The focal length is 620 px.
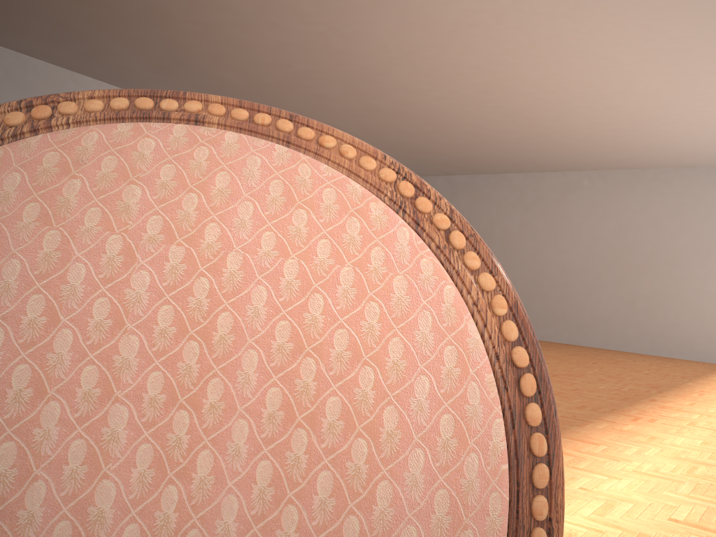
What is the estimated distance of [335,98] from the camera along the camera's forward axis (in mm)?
10567

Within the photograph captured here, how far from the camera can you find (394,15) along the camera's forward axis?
23.5ft

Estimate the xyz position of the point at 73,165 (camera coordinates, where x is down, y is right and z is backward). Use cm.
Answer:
(-5, -13, -29)

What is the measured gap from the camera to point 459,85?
934 cm

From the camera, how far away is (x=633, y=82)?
8.53 m

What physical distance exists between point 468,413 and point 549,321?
14.9 metres

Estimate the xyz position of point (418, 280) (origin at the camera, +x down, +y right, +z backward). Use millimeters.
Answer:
(2, 29, -296)

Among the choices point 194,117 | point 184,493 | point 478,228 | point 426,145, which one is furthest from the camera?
point 478,228

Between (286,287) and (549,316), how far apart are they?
1496 cm

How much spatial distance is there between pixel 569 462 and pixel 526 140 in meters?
9.70

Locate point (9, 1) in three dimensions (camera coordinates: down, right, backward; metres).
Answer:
(-3.47, -4.40, -7.83)

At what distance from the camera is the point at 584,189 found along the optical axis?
46.7 feet

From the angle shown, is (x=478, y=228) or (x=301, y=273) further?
(x=478, y=228)

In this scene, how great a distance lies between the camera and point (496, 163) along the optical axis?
1436 cm

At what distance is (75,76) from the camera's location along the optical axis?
10539 millimetres

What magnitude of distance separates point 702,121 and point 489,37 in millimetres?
4593

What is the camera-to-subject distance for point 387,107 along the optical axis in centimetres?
1080

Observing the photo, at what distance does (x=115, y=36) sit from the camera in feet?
28.5

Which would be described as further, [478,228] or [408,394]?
[478,228]

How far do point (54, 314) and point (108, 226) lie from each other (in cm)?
4

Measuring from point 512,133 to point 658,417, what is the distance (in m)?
7.63

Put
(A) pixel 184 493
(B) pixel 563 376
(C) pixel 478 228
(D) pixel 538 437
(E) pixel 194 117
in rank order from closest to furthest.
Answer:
(A) pixel 184 493 < (D) pixel 538 437 < (E) pixel 194 117 < (B) pixel 563 376 < (C) pixel 478 228
